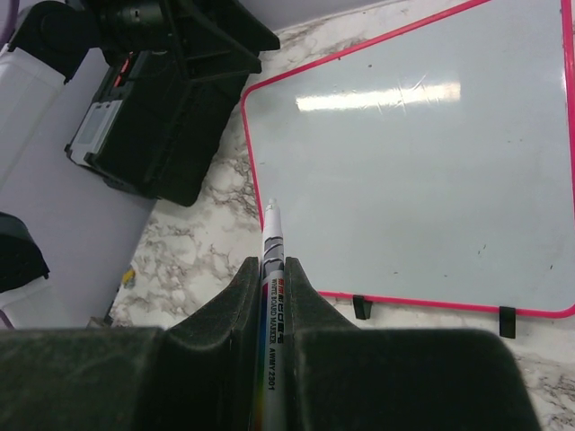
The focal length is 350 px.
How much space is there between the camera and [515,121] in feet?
0.961

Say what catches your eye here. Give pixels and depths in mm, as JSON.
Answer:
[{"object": "marker", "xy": [271, 260], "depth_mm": 134}]

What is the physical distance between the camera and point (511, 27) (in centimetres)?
28.2

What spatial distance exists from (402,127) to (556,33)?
13.3 cm

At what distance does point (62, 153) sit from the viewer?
708 millimetres

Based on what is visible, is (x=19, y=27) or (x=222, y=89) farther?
(x=222, y=89)

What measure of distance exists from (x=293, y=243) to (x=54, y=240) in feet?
1.833

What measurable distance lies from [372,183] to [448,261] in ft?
0.363

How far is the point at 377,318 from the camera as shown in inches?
16.68

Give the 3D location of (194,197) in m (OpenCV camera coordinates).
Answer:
(-0.195, -0.040, 0.722)

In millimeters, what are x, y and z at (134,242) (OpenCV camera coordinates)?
(-377, 61, 850)

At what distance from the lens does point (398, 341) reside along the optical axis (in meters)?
0.039

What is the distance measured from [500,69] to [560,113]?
0.058m

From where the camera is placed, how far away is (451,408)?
35mm

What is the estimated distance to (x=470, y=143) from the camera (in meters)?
0.316

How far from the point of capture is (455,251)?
342mm

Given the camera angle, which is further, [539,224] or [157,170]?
[157,170]

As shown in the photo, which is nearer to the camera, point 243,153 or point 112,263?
point 243,153
